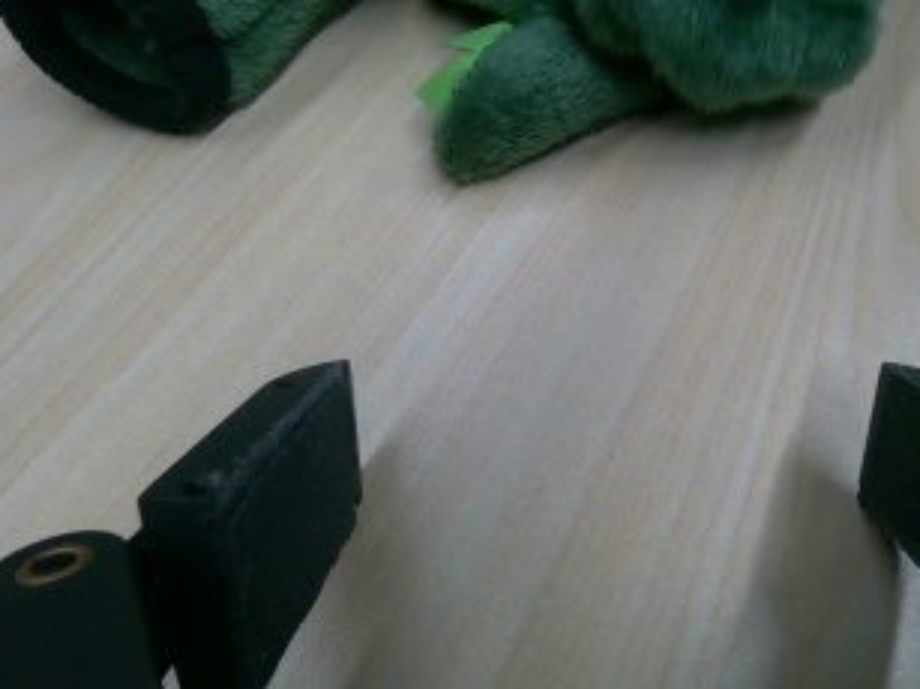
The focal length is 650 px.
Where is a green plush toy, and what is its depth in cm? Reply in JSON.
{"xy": [582, 64], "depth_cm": 12.6}
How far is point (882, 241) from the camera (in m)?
0.13
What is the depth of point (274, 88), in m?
0.15
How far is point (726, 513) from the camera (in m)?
0.10
